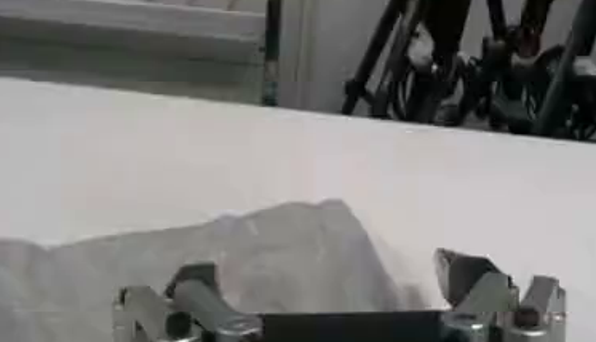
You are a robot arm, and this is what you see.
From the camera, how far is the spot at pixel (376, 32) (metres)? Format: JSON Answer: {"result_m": 1.048}
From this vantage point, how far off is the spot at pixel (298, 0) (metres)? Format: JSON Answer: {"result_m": 1.085}
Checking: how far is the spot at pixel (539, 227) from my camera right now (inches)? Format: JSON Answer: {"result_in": 11.0}
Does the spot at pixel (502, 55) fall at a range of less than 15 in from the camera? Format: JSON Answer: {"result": false}
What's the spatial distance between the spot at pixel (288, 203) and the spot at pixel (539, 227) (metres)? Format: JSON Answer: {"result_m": 0.136}
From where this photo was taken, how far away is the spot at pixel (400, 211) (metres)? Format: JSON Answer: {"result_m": 0.282}
